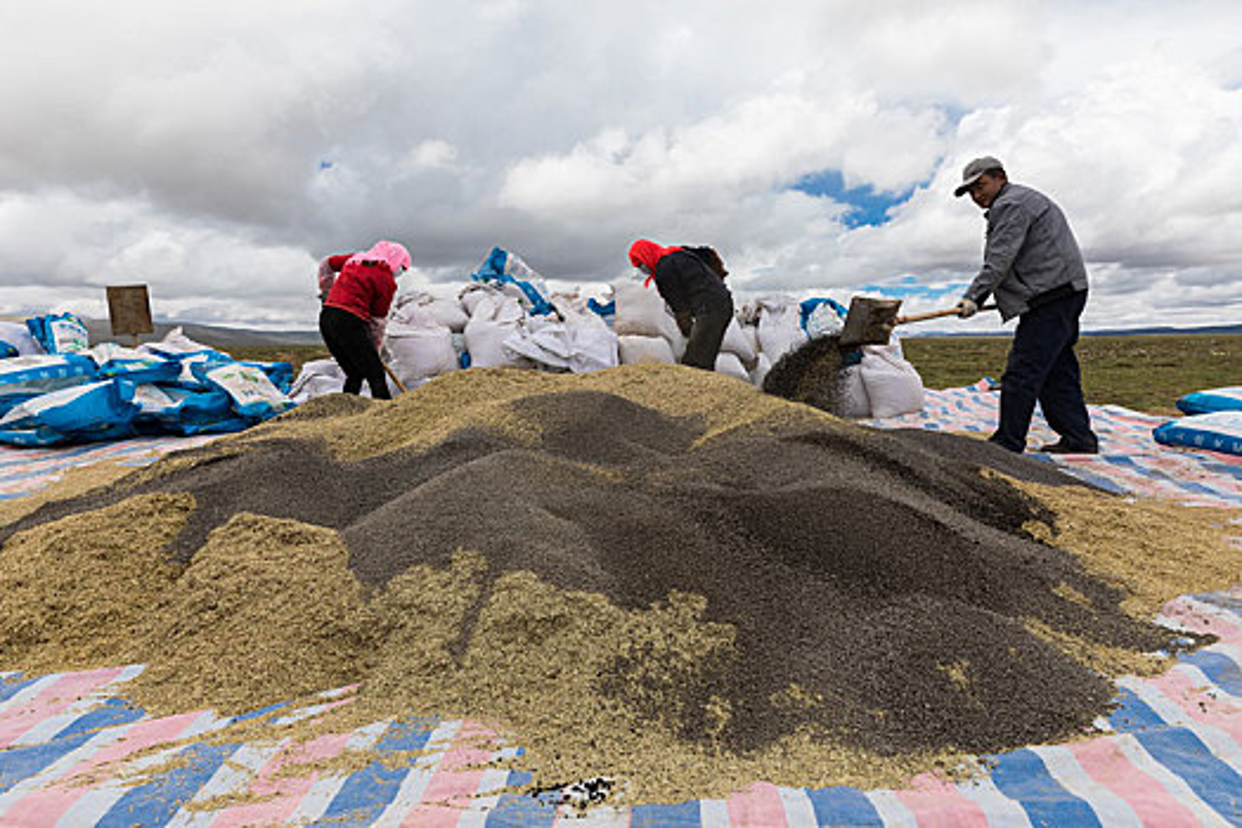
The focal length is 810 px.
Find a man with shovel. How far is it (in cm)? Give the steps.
Location: (1037, 306)
Opposite edges: (999, 162), (1058, 453)
Size in the image = √((1058 - 999)² + (453 - 162)²) = 297 px
Real size ≈ 172.6 cm
Distance from the camera = focal length × real size / size in the image = 810 × 172.6 / 297 = 470.7 cm
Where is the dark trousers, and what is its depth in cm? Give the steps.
Location: (1046, 377)
Opposite edges: (1020, 453), (1056, 299)
Size in the image = √((1056 - 1020)² + (453 - 299)²) = 158 px
Real size ≈ 92.0 cm
Distance from the camera = focal length × real size / size in the image = 810 × 92.0 / 158 = 471.6 cm
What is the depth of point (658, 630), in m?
2.281
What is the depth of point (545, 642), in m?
2.228
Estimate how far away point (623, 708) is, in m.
2.093
